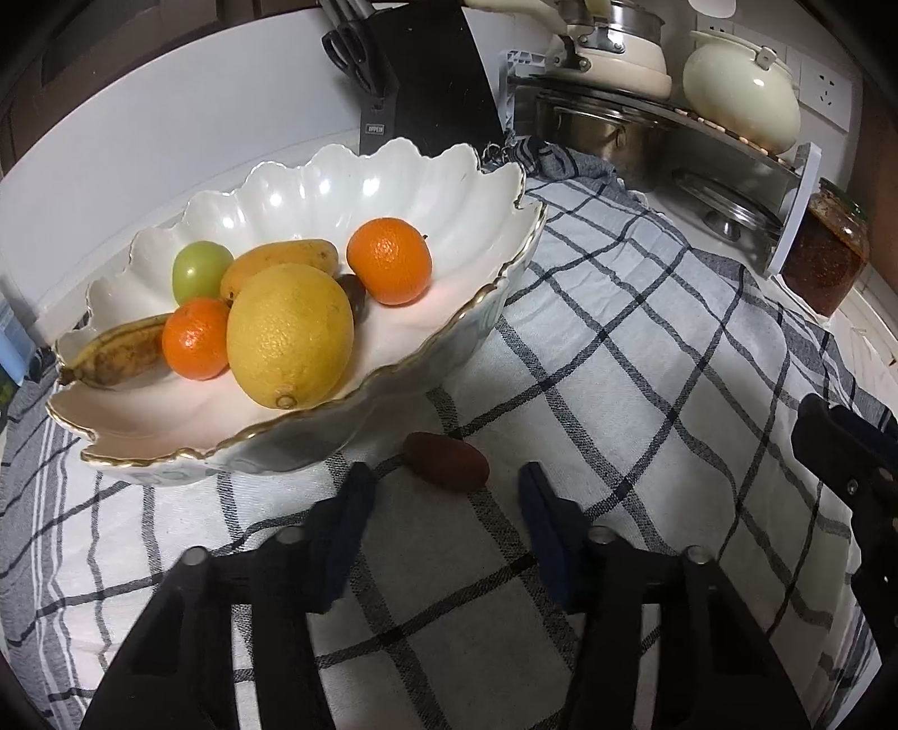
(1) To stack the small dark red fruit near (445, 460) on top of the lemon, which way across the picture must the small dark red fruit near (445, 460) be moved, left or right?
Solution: Left
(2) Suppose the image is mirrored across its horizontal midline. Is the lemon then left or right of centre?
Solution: Left
